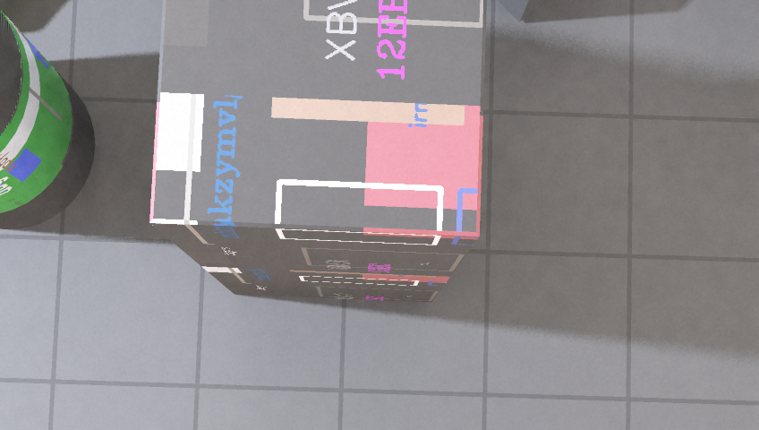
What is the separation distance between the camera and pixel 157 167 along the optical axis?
311 mm

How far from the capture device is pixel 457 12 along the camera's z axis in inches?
12.43

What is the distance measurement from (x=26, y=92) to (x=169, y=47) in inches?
4.65

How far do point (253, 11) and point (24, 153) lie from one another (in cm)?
14.9

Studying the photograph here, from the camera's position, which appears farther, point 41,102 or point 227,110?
point 41,102

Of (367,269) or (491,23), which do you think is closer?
(367,269)

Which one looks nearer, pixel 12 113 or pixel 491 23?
pixel 12 113

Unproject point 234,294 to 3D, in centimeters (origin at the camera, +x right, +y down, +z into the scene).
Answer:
(-5.1, 2.8, 51.8)

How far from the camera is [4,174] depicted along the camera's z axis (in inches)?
17.25

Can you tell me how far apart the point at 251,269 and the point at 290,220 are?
0.106 meters

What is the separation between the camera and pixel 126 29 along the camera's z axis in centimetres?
53.1

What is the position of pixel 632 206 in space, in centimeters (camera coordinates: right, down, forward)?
(9.0, -0.3, 52.6)

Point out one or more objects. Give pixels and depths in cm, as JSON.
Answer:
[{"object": "box", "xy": [321, 143], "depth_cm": 31.2}]

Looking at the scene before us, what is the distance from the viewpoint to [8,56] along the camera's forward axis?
0.397 metres

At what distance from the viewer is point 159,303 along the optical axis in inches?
20.44

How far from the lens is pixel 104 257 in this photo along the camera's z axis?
0.521 metres

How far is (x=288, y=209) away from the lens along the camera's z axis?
310 millimetres
